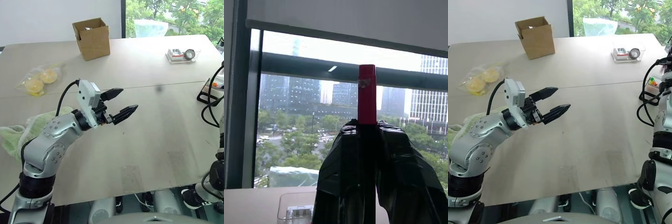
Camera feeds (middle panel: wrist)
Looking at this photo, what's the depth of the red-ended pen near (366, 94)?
9.1 centimeters

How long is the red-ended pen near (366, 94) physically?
3.0 centimeters

